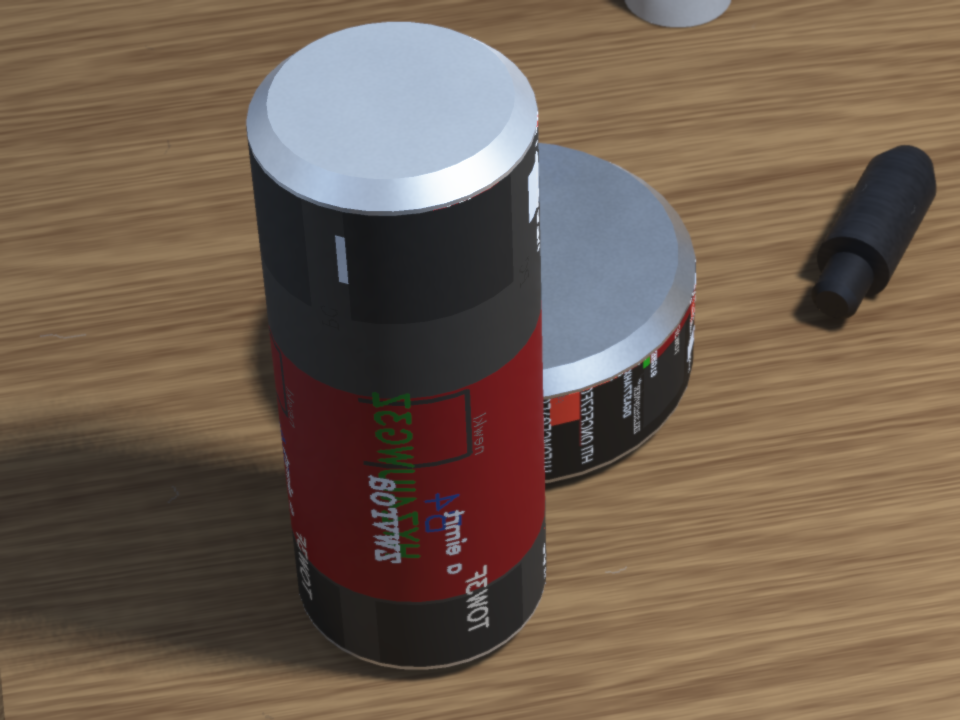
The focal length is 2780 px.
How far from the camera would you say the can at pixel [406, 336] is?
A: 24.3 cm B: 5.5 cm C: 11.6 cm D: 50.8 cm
D

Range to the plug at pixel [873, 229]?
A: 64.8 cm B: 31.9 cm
A

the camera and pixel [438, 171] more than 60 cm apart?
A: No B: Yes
A

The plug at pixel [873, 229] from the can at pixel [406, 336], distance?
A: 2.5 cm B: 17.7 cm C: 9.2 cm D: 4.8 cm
B

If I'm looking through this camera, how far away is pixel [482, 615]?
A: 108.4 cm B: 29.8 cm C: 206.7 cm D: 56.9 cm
D

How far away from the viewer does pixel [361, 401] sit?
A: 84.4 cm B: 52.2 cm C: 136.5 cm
B

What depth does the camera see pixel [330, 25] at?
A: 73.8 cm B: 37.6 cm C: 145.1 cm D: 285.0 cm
A

